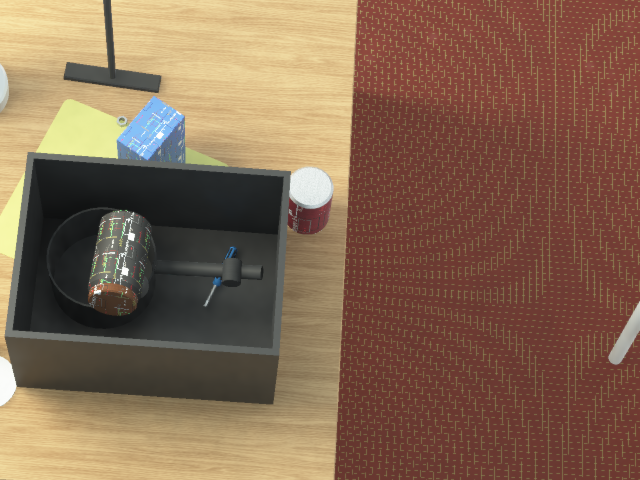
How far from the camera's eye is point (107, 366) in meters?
2.904

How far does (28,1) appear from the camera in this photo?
10.796 feet

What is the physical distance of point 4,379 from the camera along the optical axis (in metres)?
3.011

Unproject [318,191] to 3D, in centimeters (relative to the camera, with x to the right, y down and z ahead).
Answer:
(-0.2, -7.7, 305.8)

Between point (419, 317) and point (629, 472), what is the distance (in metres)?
0.526

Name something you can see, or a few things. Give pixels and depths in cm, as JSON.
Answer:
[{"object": "cylinder", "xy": [231, 272], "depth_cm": 296.7}, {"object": "jar", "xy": [119, 263], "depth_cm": 287.1}]

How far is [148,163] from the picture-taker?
2937 mm

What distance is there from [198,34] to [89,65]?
0.638 ft

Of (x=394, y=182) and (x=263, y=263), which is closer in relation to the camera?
(x=263, y=263)

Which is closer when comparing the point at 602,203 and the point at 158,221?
the point at 158,221

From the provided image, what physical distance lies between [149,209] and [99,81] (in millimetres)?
279

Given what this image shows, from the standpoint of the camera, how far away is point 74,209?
3.091m

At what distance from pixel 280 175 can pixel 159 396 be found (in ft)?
1.307

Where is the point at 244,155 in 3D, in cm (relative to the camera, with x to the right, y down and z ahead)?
(-12.5, -14.0, 319.8)

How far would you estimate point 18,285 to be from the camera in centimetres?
285.0

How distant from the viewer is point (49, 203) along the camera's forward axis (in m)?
3.075

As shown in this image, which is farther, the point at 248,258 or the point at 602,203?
the point at 602,203

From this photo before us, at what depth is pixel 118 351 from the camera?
284.3 cm
